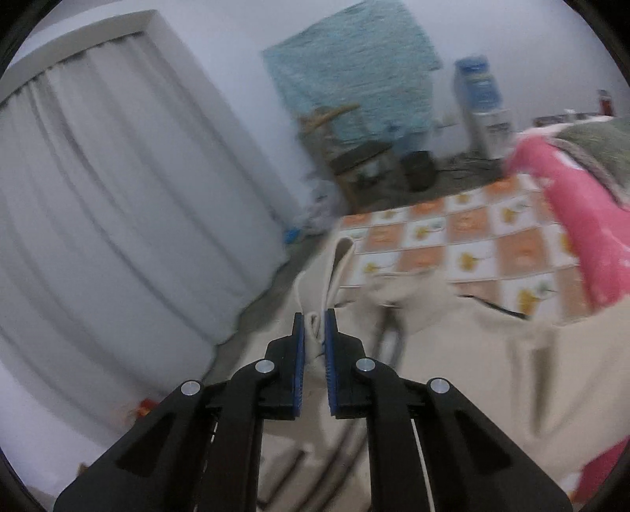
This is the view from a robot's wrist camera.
What's the straight distance from the spot at column 154, row 284 over to the spot at column 262, row 319? [feet] No need to be exact. Return JSON. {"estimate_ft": 2}
Can you estimate how far the spot at column 271, row 375 is from the point located at column 492, row 374? [feet] No need to be exact. Return JSON. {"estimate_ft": 1}
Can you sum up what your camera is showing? My gripper is over a piece of cream-coloured fabric in a room with a curtain, a chair and a water dispenser.
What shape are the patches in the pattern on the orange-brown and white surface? They are roughly square, laid out like a checkerboard.
From the camera, how far is the spot at column 383, row 122? [feet] No need to be exact. Return JSON. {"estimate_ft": 5}
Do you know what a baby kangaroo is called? A joey.
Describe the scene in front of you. I'm looking into a room with white walls, where my dark gripper is positioned over a rumpled cream-coloured cloth. Beyond it are a surface with a checked pattern and some pink fabric on the right, and a long pale curtain hangs on the left. At the back there is a chair near a blue patterned cloth on the wall, and a water dispenser with a blue bottle on top.
Report the depth value at the spot at column 178, row 281. [feet] No need to be exact. Return JSON. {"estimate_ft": 4}
